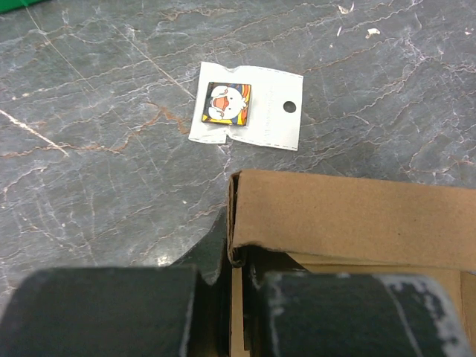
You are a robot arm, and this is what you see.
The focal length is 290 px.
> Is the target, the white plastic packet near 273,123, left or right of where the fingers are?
right
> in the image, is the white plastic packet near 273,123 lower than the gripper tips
no
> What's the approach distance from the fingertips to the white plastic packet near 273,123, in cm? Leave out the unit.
5.4
